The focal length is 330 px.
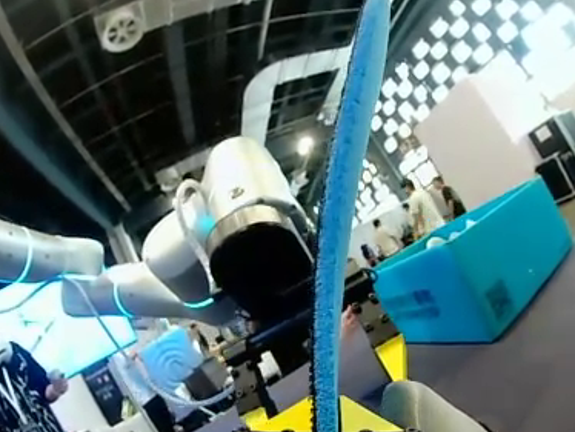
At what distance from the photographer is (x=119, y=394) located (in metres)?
3.66

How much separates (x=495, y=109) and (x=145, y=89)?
6096 mm

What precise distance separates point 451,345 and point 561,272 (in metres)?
0.21

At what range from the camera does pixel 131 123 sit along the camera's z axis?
558.0 centimetres

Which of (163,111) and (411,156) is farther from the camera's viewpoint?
(411,156)

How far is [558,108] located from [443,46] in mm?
2617

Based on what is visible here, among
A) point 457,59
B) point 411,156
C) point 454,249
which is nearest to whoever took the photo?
point 454,249

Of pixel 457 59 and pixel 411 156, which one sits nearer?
pixel 457 59

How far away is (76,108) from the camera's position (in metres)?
4.53

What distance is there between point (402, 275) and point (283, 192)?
0.784 feet

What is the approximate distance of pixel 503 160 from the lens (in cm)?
467.4

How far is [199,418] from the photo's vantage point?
2536mm

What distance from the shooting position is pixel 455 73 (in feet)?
17.83

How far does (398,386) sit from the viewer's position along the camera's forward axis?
11.7 centimetres

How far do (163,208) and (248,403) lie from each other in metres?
7.67

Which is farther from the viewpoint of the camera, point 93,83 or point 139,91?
point 139,91

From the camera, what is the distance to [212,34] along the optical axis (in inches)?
189.71

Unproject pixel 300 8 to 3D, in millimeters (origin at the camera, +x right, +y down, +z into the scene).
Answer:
(95, -3848, 5061)

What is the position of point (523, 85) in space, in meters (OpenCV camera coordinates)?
(4.017, -2.620, 4.347)

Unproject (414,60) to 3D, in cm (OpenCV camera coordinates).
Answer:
(259.5, -355.0, 617.0)

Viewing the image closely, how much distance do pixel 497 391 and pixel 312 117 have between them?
320.28 inches

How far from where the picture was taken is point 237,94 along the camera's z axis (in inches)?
246.42

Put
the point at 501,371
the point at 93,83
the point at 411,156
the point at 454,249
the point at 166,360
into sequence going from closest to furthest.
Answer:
1. the point at 501,371
2. the point at 454,249
3. the point at 166,360
4. the point at 93,83
5. the point at 411,156
